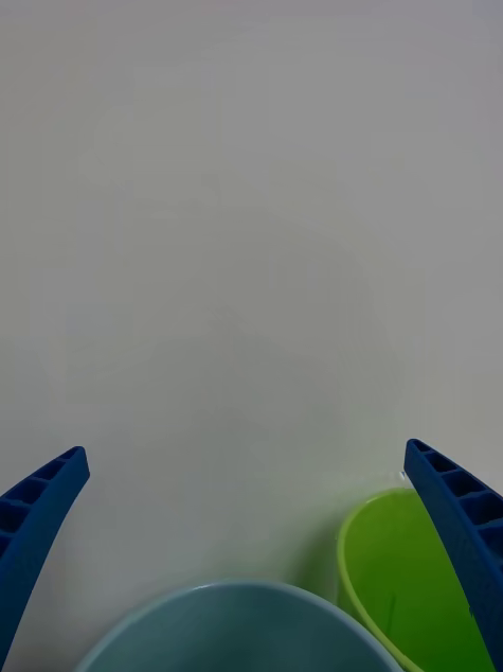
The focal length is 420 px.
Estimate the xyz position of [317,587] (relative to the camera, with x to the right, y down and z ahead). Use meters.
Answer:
(0.049, 0.190, 0.310)

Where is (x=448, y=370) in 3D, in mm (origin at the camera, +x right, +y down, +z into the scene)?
(169, 29, 355)

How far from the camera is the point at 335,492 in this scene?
12.13 inches

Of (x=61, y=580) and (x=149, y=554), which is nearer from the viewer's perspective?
(x=61, y=580)

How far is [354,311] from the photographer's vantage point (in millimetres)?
272

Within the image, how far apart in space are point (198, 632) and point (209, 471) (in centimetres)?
9.2

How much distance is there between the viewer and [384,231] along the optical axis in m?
0.269

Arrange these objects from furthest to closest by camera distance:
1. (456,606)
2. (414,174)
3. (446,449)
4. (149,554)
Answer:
(446,449), (456,606), (414,174), (149,554)

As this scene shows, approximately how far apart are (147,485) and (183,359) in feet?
0.231

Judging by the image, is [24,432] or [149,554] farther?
[149,554]

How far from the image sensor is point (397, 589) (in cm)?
33.5

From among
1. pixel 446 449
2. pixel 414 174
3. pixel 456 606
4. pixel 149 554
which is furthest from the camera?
pixel 446 449

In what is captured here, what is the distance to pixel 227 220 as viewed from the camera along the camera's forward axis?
0.207 metres

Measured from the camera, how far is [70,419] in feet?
0.613

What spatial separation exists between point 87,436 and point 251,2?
0.712 ft

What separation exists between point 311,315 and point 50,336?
144mm

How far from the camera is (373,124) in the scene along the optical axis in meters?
0.245

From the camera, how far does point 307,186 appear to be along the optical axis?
0.228m

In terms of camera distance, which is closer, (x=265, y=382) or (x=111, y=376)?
(x=111, y=376)

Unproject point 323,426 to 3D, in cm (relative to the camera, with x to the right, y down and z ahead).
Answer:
(4.9, 6.2, 28.5)

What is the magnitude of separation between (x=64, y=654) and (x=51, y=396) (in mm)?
144

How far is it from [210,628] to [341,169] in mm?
275

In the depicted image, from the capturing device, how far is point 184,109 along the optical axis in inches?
7.37
